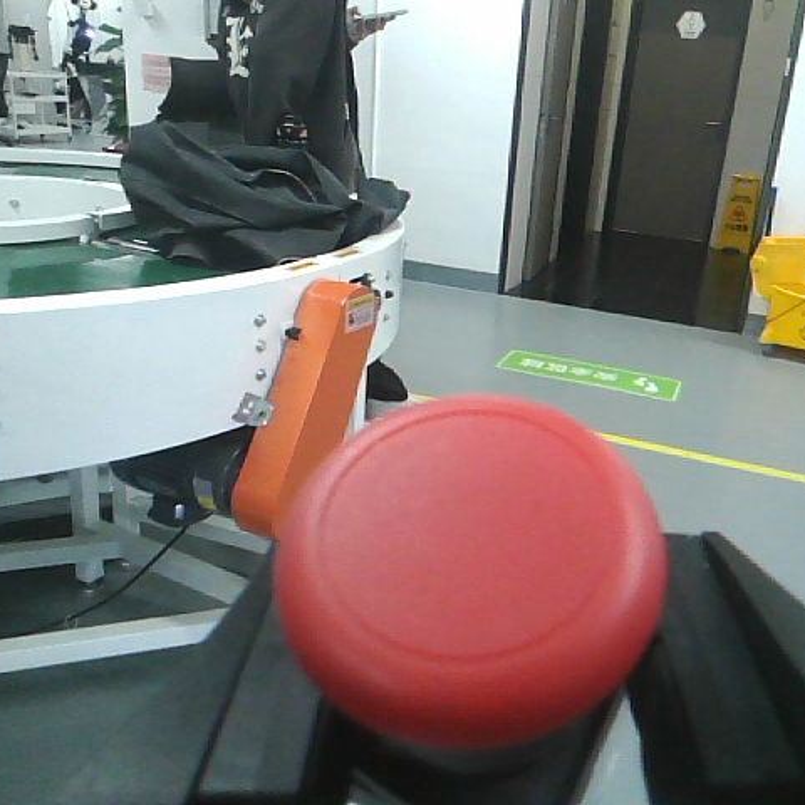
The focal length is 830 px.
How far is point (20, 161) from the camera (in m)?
2.220
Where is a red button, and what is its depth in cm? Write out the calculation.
Position in the image: (470, 587)
Endpoints: (300, 658), (642, 487)
Span in the image = √((642 − 300)² + (658 − 487)²) = 382 px
True span ≈ 3.7 cm
Distance from the camera = focal length × true span ÷ span in the image = 830 × 3.7 ÷ 382 = 8.0 cm
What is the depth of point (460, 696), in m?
0.069
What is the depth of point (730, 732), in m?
0.080
